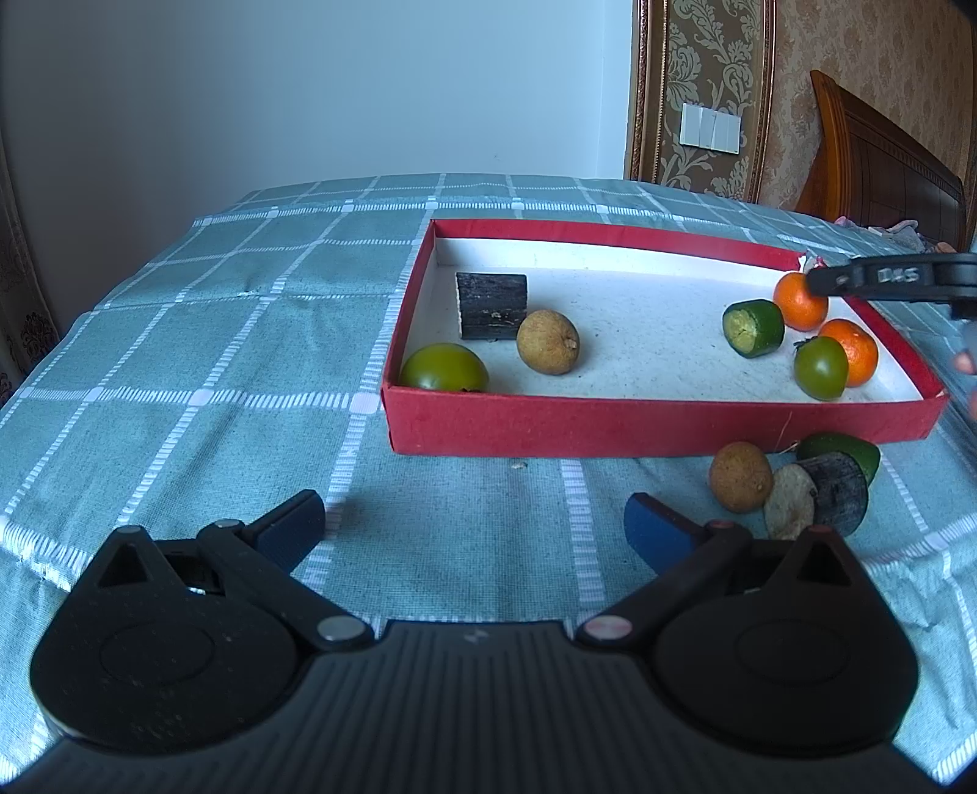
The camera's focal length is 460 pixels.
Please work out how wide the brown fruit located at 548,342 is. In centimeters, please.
2.9 centimeters
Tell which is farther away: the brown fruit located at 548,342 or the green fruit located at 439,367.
The brown fruit
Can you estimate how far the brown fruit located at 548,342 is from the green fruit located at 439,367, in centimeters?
5.8 centimeters
